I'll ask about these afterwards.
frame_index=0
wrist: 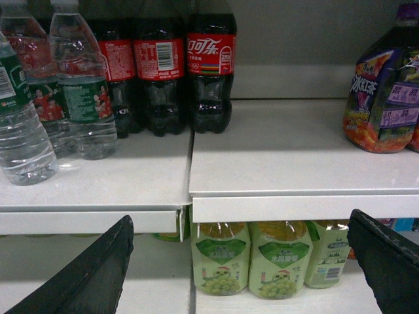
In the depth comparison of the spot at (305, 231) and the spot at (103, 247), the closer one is the spot at (103, 247).
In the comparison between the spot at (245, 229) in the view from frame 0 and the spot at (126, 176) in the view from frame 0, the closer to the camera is the spot at (126, 176) in the view from frame 0.
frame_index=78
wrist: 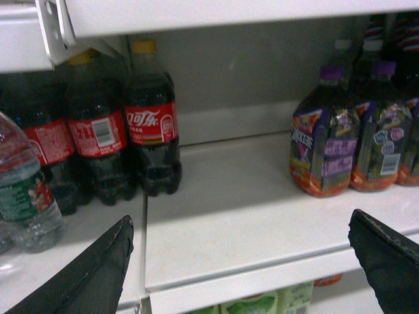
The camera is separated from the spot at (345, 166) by 392 millimetres.
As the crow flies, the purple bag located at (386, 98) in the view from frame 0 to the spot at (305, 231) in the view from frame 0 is 221 millimetres.
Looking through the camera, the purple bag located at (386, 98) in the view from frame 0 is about 356 millimetres away.
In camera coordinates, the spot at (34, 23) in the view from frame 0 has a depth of 330 millimetres.
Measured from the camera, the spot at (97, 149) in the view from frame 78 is 386 millimetres away.
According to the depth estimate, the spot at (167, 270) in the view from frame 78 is 312 millimetres from the camera.
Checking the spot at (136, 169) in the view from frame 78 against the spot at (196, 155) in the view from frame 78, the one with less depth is the spot at (136, 169) in the view from frame 78.
